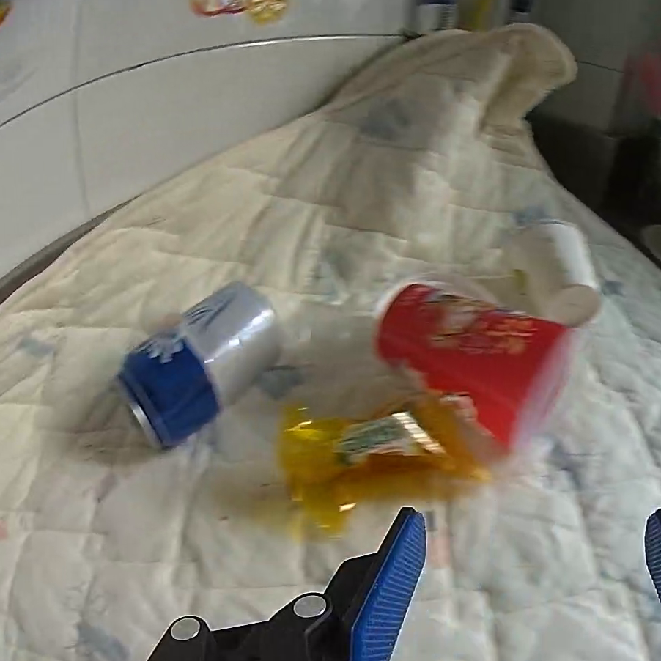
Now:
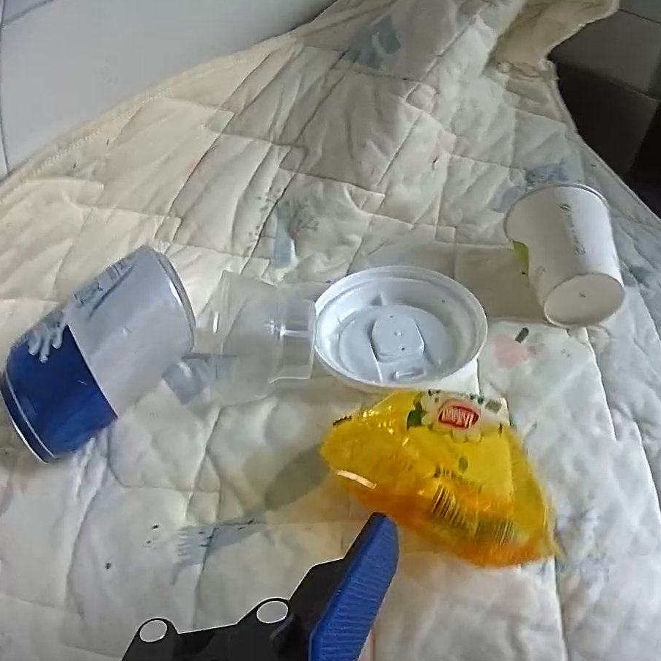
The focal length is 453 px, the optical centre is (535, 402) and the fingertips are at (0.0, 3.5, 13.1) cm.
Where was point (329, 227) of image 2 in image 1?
[369, 268]
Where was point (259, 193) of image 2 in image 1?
[309, 243]
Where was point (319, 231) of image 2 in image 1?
[361, 271]
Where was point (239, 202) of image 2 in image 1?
[294, 251]
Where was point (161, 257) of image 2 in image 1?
[253, 289]
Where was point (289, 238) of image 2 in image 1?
[338, 278]
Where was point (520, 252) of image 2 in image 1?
[518, 277]
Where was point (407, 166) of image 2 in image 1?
[424, 218]
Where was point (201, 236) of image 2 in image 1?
[266, 278]
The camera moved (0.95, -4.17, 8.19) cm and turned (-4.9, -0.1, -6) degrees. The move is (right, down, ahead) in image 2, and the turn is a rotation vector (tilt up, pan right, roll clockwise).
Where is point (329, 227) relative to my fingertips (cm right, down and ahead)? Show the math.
In image 1: (369, 268)
Lens distortion: too large to triangulate
Depth by eye ~ 25.9 cm
Right of the camera ~ -13.5 cm
Down from the camera ~ -11.5 cm
Offset = (right, down, depth) - fingertips = (-13.5, -11.5, 25.9) - (0.0, 3.5, 13.1) = (-13.5, -15.0, 12.8) cm
If I closed now, would that point be between the fingertips? no
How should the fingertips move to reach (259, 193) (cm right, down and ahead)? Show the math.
In image 1: (309, 243)
Lens distortion: too large to triangulate
Depth by eye ~ 23.2 cm
Right of the camera ~ -18.0 cm
Down from the camera ~ -13.7 cm
Offset = (right, down, depth) - fingertips = (-18.0, -13.7, 23.2) - (0.0, 3.5, 13.1) = (-18.0, -17.2, 10.1) cm
If I closed now, would that point be between the fingertips? no
